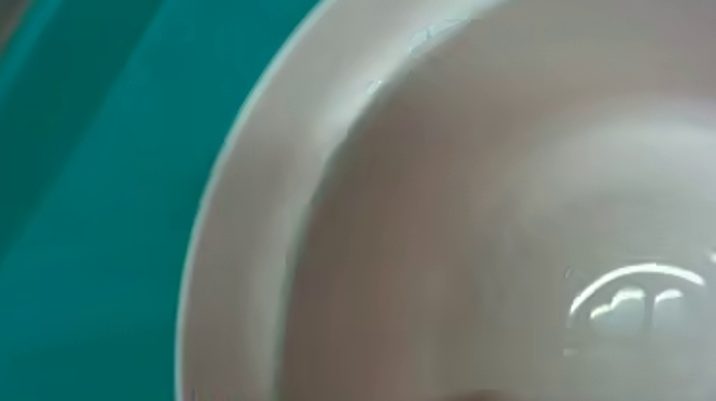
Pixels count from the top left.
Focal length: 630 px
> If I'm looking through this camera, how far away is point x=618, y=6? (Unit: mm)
Its depth is about 124mm.
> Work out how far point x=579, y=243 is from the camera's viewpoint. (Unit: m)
Maybe 0.124m.
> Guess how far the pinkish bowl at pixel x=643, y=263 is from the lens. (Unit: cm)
The depth is 12.2cm.
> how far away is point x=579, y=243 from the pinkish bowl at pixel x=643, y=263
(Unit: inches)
Approximately 0.5in.
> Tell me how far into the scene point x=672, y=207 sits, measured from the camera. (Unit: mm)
Point x=672, y=207 sits about 122mm away.
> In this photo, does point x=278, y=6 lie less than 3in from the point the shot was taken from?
No
